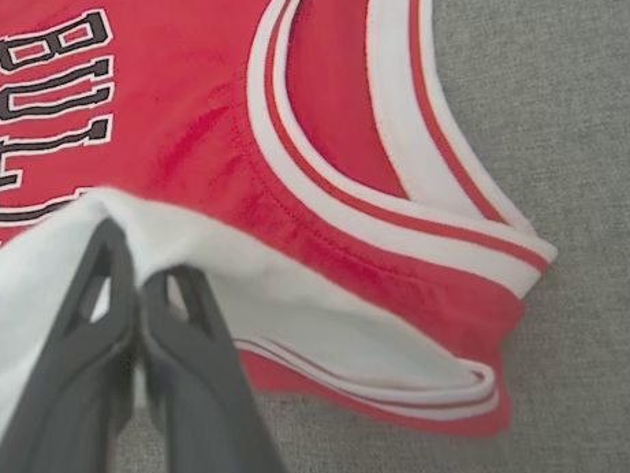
I'd like to know the distance between the spot at [328, 245] and the spot at [263, 156]. (in centimetres)
3.7
Is it the case that the spot at [3, 64] is closer to the camera than the spot at [365, 75]? Yes or no?
no
what is distance of the spot at [103, 371] to the camera
(in centimetres)
7.3
camera to the spot at [599, 33] longer than camera to the spot at [59, 432]? Yes or no?
yes
Say the depth of the spot at [328, 245]. (in centimetres)
20.3
Is the camera more than 30cm away from the spot at [263, 156]? Yes or no?
no
Judging from the image, how far is the spot at [365, 75] from the spot at [59, 432] (centimetres)?
17.7
